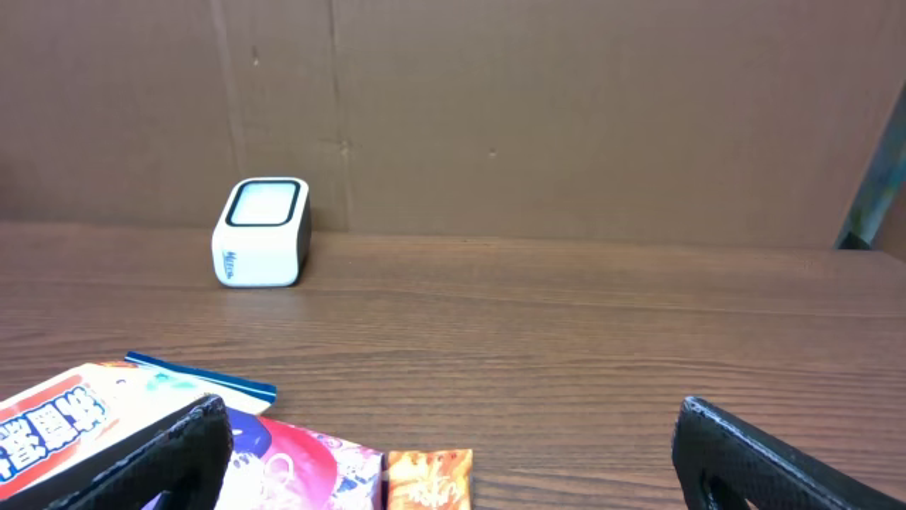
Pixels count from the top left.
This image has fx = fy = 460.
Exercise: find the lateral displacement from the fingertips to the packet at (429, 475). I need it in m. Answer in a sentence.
The TCP must translate sideways to align with the packet at (429, 475), by 0.012 m to the left.
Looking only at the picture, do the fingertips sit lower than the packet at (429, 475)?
No.
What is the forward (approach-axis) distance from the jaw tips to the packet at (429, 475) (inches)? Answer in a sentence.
In the pointing direction, the distance still to close between the jaws and the packet at (429, 475) is 4.5 in.
